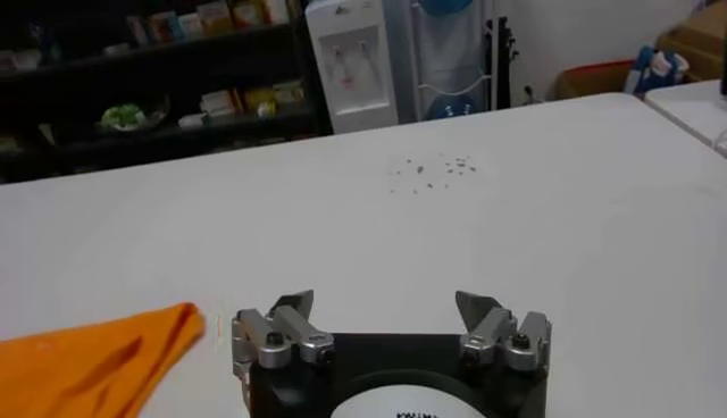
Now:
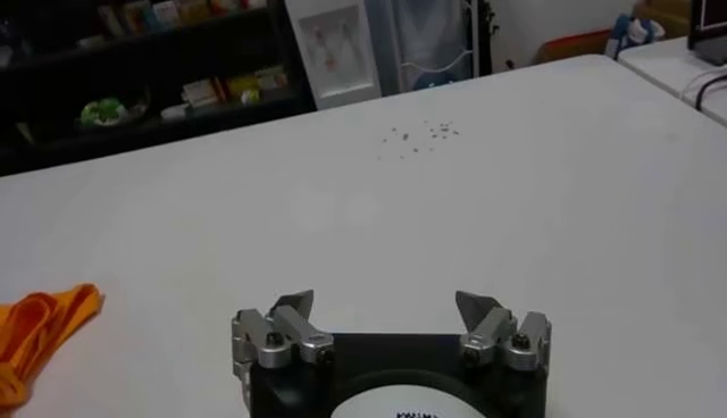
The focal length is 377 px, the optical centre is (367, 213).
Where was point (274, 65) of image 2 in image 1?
[292, 79]
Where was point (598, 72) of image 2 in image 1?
[624, 113]
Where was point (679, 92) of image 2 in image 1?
[712, 141]
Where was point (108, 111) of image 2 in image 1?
[127, 117]
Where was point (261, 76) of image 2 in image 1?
[279, 90]
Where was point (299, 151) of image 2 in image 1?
[310, 177]
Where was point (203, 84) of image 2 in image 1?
[221, 95]
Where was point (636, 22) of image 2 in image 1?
[660, 54]
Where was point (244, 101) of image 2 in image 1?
[260, 114]
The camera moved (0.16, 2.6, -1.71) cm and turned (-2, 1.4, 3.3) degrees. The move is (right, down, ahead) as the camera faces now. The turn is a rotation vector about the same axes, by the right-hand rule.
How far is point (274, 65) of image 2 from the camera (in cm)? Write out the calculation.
Same point in image 1: (292, 79)
Lens distortion: small
With the camera's turn undone = (292, 79) rotated by (2, -1.4, -3.3) degrees = (273, 68)
Disparity in y = 68 − 65 = 3 px, too small to triangulate
Estimated depth ≈ 187.3 cm
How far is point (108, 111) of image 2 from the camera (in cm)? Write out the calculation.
Same point in image 1: (127, 117)
Lens distortion: small
With the camera's turn undone = (127, 117) rotated by (2, -1.4, -3.3) degrees = (106, 116)
Disparity in y = 116 − 111 = 5 px, too small to triangulate
Estimated depth ≈ 178.2 cm
